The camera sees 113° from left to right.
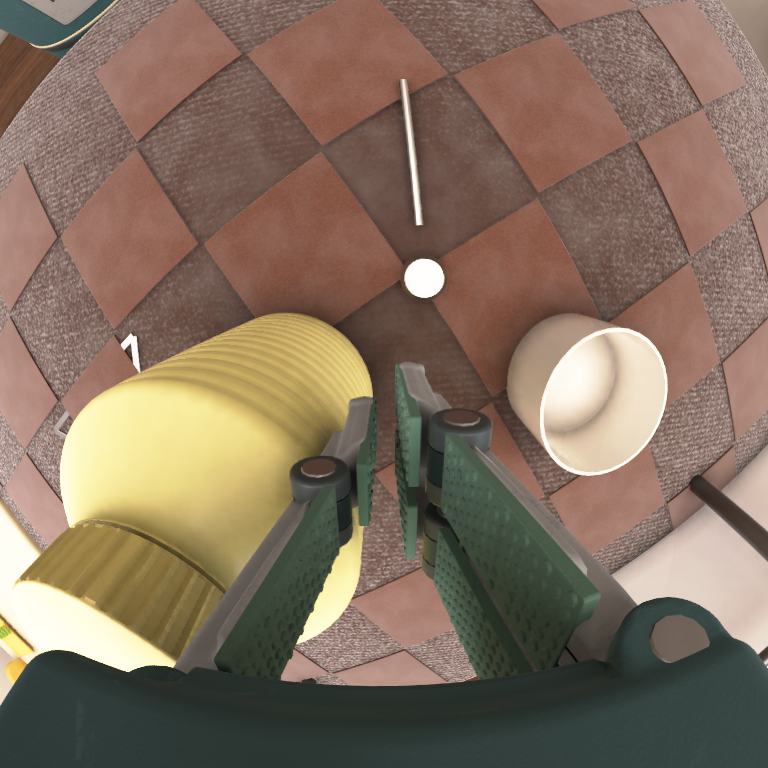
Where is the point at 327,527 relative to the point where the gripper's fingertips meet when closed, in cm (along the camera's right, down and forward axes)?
(-1.7, 1.6, -6.8)

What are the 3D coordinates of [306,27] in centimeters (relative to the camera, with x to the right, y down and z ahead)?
(-7.9, -36.3, 27.4)

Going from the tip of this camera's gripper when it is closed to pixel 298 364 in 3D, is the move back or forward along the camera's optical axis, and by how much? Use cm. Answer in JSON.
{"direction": "forward", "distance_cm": 5.1}

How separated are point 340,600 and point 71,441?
15.0 centimetres

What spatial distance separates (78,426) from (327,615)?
0.15 meters

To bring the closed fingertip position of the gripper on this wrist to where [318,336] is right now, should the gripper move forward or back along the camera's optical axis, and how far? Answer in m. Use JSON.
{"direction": "forward", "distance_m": 0.132}

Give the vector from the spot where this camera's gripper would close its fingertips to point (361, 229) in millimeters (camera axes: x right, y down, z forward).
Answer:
(-22, -168, 168)

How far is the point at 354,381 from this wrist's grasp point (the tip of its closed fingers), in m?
0.13

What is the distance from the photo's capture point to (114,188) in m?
0.32

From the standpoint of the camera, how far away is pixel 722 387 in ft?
1.29

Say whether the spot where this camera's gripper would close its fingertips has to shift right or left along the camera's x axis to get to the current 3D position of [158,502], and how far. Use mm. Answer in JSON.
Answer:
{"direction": "left", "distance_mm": 84}

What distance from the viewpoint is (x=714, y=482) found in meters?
0.43

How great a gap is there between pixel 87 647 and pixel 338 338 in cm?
29.7

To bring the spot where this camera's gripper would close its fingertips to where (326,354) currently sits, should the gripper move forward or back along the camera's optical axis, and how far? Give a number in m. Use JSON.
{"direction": "forward", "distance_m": 0.104}

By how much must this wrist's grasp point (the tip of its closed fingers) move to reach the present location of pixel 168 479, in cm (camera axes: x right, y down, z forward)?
(-8.1, 1.0, -4.8)

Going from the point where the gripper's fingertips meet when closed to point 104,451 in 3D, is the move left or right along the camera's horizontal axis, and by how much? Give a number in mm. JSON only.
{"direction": "left", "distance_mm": 116}

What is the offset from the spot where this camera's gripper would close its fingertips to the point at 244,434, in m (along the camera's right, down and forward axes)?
(-0.054, -0.006, -0.033)

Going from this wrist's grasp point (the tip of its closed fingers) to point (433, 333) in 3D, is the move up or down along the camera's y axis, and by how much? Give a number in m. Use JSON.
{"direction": "up", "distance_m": 0.074}

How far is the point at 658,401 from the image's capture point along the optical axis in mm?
305

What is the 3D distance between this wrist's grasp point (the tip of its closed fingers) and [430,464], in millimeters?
58
